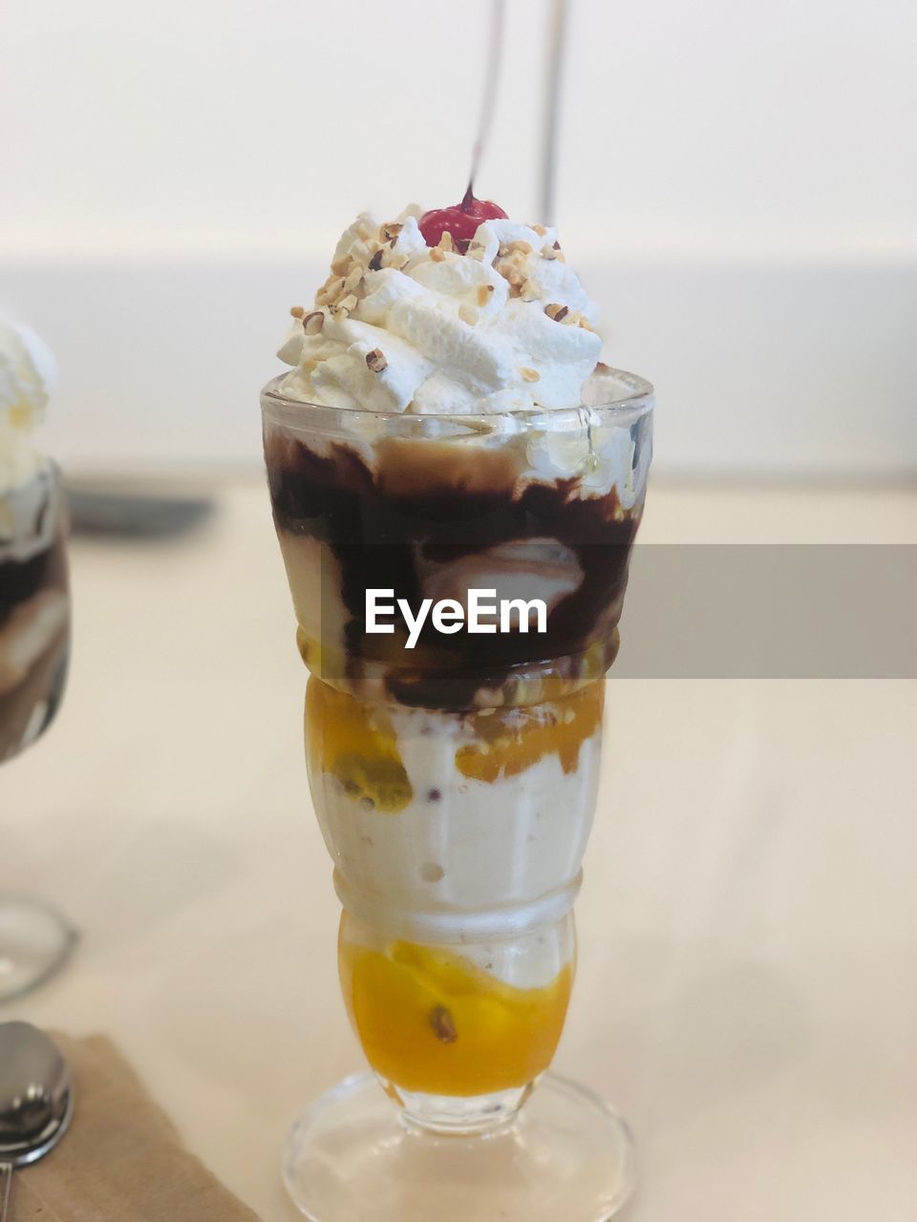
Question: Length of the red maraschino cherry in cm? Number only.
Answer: 2.0

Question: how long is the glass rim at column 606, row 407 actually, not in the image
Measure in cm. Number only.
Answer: 8.8

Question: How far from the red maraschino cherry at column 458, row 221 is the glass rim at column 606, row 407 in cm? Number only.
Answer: 6.4

